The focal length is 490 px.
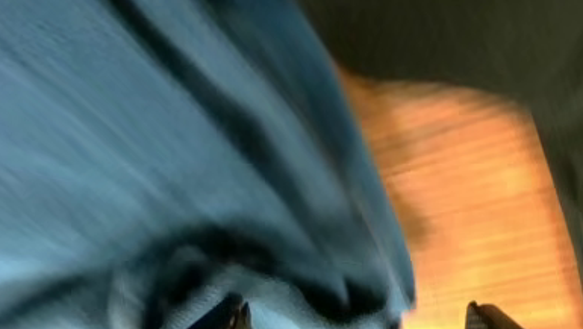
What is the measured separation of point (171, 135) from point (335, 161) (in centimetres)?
3.7

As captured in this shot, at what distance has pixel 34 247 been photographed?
0.155 m

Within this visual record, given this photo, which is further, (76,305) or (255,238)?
(76,305)

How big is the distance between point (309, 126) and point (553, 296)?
112mm

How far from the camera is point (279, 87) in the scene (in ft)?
0.324

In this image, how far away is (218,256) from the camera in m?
0.145

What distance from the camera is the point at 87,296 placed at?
6.68 inches

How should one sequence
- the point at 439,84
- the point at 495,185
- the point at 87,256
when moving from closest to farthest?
the point at 439,84, the point at 495,185, the point at 87,256

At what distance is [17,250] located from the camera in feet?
0.517

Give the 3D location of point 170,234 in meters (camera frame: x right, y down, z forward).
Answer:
(-0.033, 0.019, 0.142)

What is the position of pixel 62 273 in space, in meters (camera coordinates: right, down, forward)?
(-0.070, 0.034, 0.164)

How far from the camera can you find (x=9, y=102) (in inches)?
4.47

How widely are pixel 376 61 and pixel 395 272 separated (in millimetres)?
70

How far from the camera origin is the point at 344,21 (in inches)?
3.39

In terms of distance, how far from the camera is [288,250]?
13.7 cm

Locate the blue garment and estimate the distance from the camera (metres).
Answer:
[76, 100], 0.110 metres

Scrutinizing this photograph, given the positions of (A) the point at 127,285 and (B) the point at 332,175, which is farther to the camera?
(A) the point at 127,285

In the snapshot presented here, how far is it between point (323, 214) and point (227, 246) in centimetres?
3.2
